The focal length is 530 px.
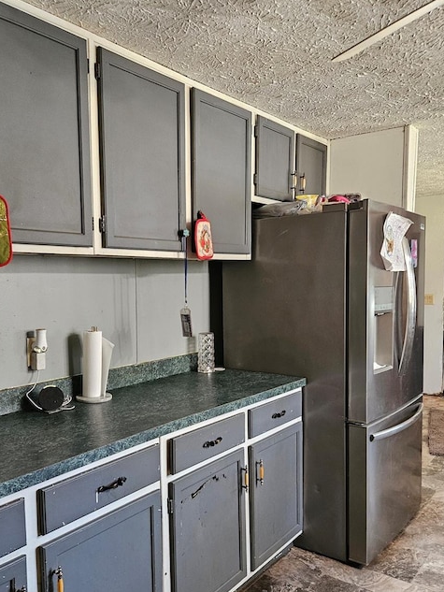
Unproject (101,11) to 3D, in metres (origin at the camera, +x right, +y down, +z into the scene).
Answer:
(-0.41, -0.95, 1.85)

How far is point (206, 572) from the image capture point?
1975mm

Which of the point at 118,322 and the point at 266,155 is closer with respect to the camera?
the point at 118,322

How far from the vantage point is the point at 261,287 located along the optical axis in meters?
2.84

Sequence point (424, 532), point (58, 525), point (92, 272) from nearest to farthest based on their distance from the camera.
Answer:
point (58, 525), point (92, 272), point (424, 532)

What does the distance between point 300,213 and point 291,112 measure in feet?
2.01

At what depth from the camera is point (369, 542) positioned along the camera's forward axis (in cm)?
252

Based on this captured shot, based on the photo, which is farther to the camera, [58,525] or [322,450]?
[322,450]

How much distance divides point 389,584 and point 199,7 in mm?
2491

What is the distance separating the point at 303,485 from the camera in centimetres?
268

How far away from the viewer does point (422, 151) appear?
13.2 feet

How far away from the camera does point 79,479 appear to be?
147 centimetres

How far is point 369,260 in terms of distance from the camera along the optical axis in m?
2.49

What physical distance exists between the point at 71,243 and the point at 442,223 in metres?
5.12

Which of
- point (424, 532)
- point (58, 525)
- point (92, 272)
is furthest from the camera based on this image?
point (424, 532)

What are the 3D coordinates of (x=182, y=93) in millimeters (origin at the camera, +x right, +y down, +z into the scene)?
(-176, -890, 2415)

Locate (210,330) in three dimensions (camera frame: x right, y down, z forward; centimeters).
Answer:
(-7, 20, 307)

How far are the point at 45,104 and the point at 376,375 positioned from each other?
1824 millimetres

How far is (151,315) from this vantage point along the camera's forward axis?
2668 mm

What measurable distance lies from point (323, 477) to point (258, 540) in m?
0.50

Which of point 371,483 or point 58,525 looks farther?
point 371,483

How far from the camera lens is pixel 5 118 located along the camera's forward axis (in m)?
1.69

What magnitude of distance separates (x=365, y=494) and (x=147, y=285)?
145 centimetres
